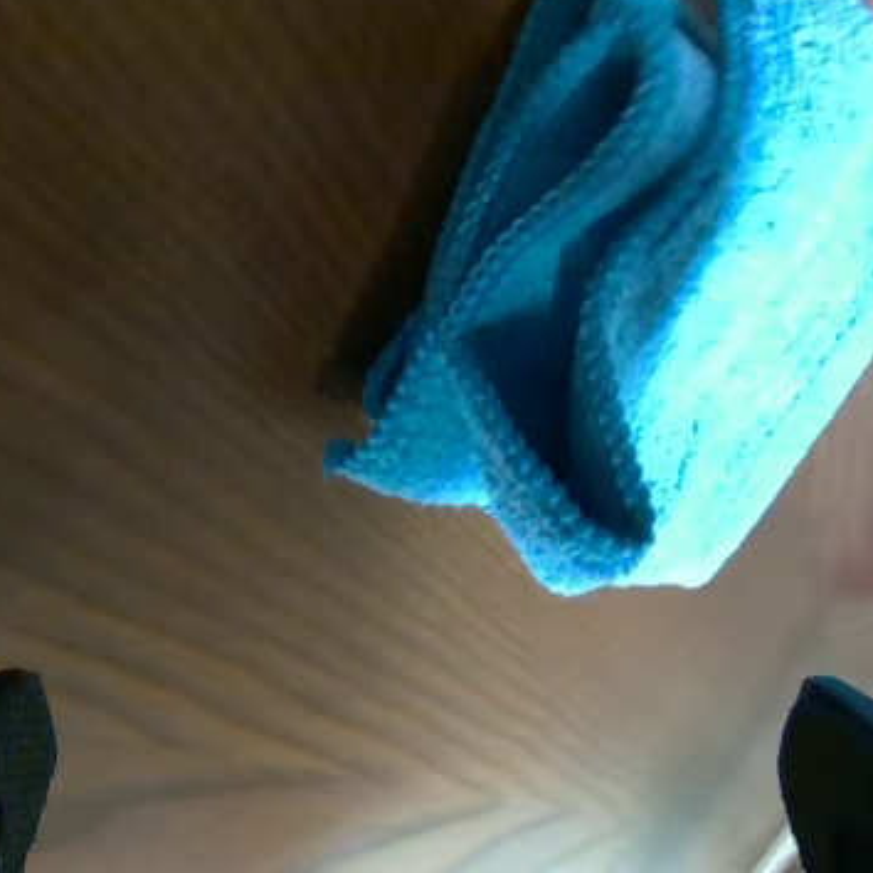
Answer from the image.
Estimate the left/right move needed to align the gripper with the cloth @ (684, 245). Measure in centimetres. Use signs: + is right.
+4.4

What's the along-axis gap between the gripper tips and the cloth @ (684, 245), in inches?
2.1

